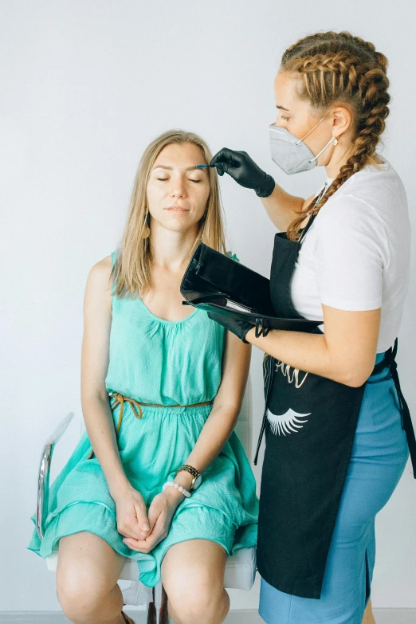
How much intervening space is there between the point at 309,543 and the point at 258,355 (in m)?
0.94

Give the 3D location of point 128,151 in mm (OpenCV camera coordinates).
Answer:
(-239, -486, 1955)

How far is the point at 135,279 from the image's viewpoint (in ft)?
5.36

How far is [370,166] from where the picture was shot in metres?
1.18

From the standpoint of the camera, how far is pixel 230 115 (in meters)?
1.95

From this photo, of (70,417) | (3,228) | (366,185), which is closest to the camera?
(366,185)

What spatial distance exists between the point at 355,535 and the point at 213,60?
1.39 m

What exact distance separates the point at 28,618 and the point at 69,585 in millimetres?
1039

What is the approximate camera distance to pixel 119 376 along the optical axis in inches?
62.7

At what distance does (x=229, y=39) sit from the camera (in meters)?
1.93

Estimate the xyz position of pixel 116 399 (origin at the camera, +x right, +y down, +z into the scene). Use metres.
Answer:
(-0.23, 0.22, 1.64)

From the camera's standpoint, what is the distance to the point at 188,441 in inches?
62.2

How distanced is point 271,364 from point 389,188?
442mm

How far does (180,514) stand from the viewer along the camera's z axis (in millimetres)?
1435

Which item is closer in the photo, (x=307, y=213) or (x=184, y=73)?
(x=307, y=213)

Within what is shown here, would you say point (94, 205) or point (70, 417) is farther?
point (94, 205)

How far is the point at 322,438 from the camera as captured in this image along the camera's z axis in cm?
122

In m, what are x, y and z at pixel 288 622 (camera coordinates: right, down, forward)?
(0.16, 0.62, 1.29)

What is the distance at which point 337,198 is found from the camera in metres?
1.13

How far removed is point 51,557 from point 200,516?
34 cm

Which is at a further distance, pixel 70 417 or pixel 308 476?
pixel 70 417

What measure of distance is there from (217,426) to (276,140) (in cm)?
68

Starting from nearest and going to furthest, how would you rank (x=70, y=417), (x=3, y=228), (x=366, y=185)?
(x=366, y=185)
(x=70, y=417)
(x=3, y=228)
